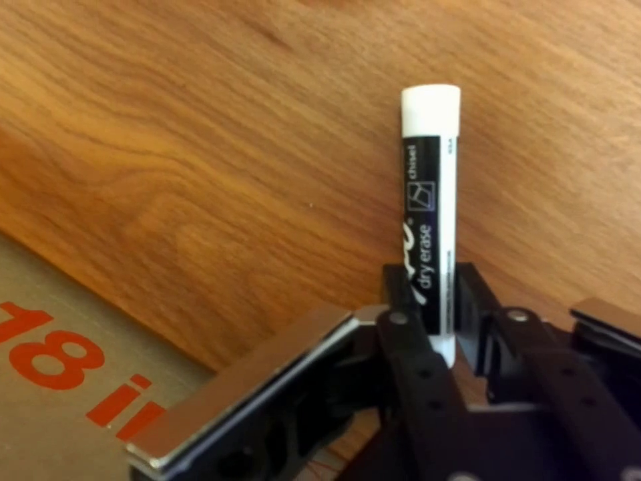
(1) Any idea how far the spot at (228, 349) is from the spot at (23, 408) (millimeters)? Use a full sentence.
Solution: The real-world distance between the spot at (228, 349) and the spot at (23, 408) is approximately 68 millimeters.
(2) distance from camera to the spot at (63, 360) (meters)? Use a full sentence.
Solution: In this image, the depth of the spot at (63, 360) is roughly 0.172 meters.
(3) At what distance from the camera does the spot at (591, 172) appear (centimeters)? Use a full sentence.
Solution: Seen from the camera, the spot at (591, 172) lies at a depth of 16.7 centimeters.
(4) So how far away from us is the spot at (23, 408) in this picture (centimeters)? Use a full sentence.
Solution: The distance between the lens and the spot at (23, 408) is 14.9 centimeters.
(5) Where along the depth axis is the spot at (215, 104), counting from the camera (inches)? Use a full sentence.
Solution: The spot at (215, 104) has a depth from the camera of 7.2 inches.
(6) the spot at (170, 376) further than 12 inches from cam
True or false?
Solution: False.
